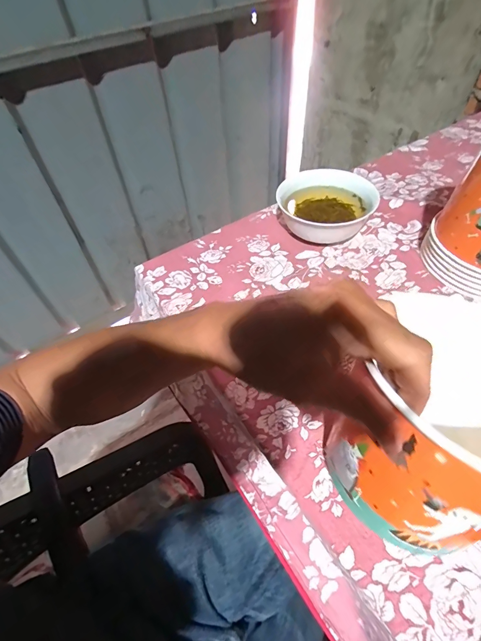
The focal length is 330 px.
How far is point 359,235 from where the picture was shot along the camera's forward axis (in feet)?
1.742

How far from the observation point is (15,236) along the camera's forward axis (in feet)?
4.510

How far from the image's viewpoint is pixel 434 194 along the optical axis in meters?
0.587

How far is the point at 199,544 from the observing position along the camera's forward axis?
392 mm

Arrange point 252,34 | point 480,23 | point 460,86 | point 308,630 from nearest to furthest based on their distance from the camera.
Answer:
point 308,630
point 480,23
point 460,86
point 252,34

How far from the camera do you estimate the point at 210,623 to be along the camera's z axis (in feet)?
1.207

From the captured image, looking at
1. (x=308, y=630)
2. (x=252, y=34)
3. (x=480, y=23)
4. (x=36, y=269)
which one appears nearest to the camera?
(x=308, y=630)

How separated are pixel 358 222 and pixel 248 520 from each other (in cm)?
42.1

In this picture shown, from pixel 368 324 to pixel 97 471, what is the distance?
444 mm

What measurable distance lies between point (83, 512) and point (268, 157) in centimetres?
133.0

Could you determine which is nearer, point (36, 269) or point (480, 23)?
point (480, 23)

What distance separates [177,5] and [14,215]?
3.038 ft

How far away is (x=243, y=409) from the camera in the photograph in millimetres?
364

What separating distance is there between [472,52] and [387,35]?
0.686ft

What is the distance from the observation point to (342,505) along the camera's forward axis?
11.97 inches

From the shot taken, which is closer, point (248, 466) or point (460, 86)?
point (248, 466)

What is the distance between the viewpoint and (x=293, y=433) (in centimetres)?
34.6

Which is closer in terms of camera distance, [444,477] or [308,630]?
[444,477]

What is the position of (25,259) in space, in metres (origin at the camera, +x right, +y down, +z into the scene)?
(-0.959, -0.272, 1.491)

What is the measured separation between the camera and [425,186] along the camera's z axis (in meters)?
0.606

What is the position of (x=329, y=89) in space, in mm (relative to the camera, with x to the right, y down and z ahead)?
(289, -750, 1086)

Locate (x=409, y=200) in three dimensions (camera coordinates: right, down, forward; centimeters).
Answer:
(29.2, -20.7, 57.7)

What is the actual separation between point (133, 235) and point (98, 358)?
125.7 cm
